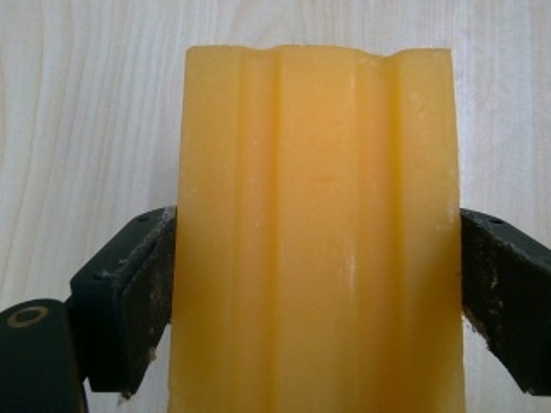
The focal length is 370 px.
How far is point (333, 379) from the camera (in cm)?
7.5
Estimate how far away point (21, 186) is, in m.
0.184
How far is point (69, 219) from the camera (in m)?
0.181
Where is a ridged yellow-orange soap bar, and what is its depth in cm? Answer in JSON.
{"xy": [317, 314], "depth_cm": 7.6}
